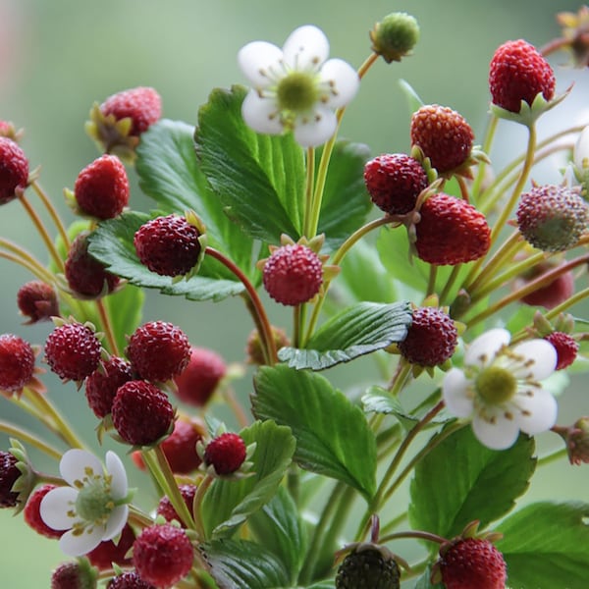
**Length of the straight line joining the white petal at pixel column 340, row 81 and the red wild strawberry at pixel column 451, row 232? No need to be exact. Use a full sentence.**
The direct distance between the white petal at pixel column 340, row 81 and the red wild strawberry at pixel column 451, row 232 works out to 3 centimetres.

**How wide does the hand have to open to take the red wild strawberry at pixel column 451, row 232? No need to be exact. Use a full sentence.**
The estimated width of the red wild strawberry at pixel column 451, row 232 is 1 centimetre.

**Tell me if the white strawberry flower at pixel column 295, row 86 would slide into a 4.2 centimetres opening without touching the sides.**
Yes.

